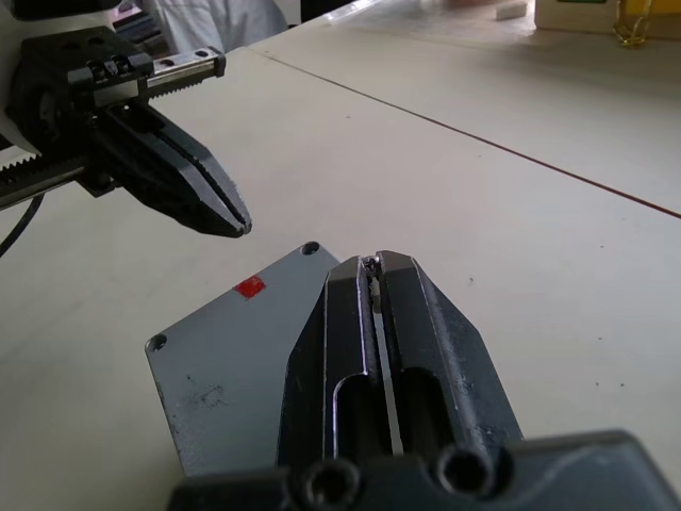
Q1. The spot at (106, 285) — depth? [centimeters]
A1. About 26.0 centimeters.

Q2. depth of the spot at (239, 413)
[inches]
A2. Approximately 4.6 inches.

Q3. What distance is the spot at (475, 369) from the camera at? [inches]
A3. The depth is 2.5 inches.

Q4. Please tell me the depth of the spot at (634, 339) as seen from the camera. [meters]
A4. 0.171 meters from the camera.

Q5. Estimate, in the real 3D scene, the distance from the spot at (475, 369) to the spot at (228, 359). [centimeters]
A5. Roughly 8.7 centimeters in a straight line.

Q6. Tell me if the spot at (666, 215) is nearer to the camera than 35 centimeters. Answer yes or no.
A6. yes

